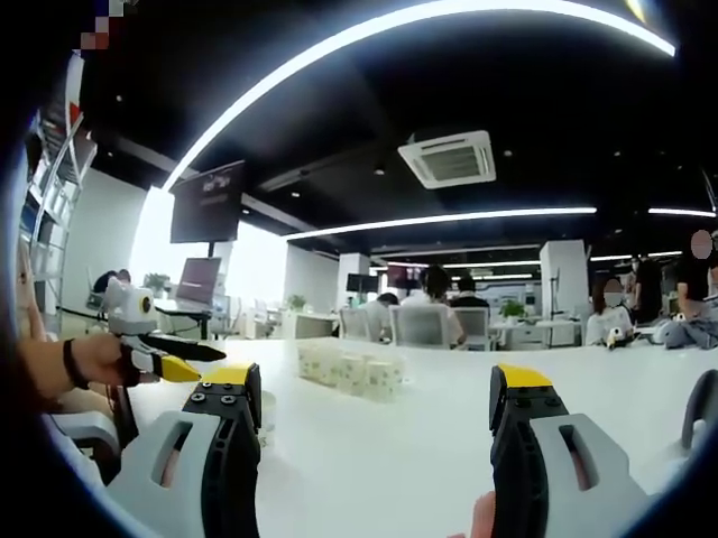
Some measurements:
Q1. depth from camera for the point at [392, 377]
In m, please.
A1. 0.45

Q2. What's the depth to the point at [425, 337], in m?
A2. 1.57

Q3. I'd like the distance from the camera to the point at [304, 161]. In m, please.
A3. 3.17

Q4. Report the point-to-point distance between the point at [223, 82] and the point at [392, 377]. In m, please.
A4. 2.81

Q5. Tell me the distance from the viewpoint to the point at [223, 82]. In m, please.
A5. 1.55

